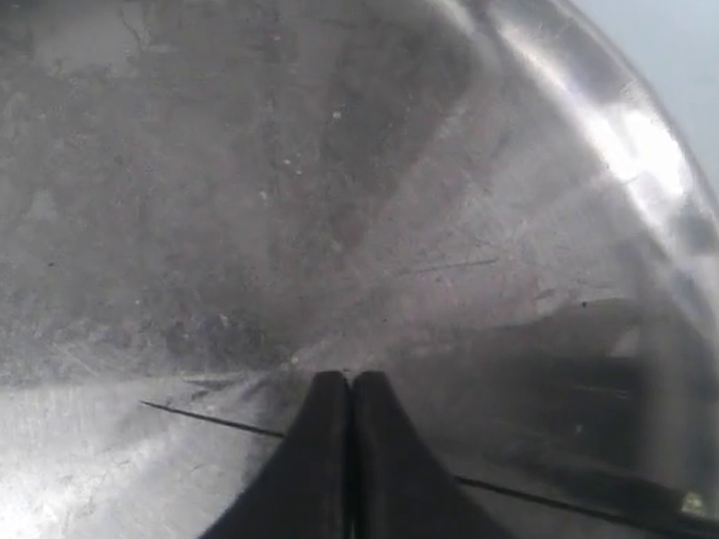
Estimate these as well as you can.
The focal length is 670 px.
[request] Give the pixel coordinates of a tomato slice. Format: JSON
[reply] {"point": null}
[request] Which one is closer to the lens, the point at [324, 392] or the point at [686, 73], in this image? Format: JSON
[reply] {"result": "point at [324, 392]"}
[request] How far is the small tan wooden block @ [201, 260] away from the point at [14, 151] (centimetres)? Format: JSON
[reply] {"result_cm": null}
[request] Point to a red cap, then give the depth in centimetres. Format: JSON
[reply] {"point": null, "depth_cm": null}
